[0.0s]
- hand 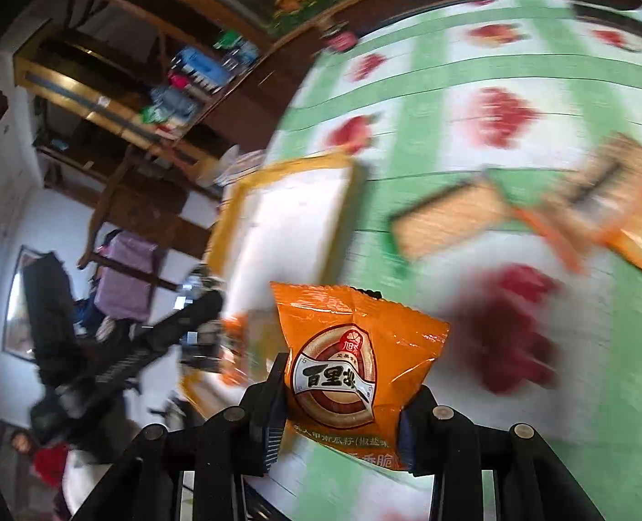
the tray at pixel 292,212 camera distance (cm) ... 34
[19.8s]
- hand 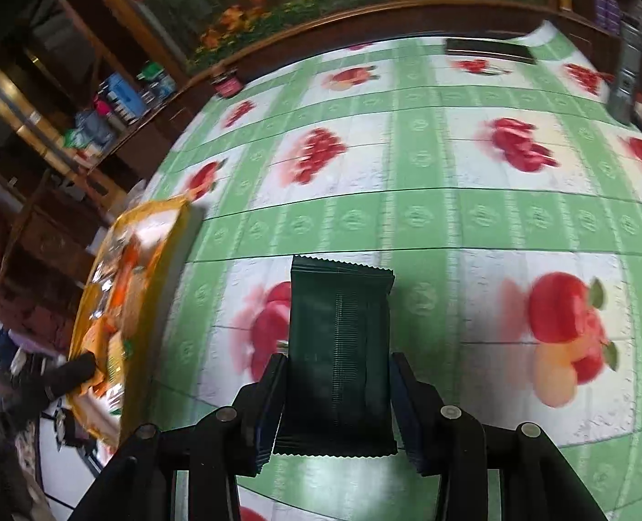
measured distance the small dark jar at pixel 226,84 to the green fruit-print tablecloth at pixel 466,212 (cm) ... 58
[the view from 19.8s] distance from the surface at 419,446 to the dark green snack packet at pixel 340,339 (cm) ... 6
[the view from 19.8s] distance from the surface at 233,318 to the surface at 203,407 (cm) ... 8
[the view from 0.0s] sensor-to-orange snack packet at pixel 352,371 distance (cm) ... 8
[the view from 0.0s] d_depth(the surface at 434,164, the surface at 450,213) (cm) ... 5
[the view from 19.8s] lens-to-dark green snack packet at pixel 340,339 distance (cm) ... 12
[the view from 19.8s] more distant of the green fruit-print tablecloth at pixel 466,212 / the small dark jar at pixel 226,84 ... small dark jar
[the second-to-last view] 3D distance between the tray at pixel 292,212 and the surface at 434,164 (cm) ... 17
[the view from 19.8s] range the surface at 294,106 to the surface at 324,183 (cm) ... 21
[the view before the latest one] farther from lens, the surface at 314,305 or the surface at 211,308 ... surface at 211,308
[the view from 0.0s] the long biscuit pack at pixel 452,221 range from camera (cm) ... 18
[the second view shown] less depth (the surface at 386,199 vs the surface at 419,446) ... surface at 419,446
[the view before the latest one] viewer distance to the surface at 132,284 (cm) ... 293
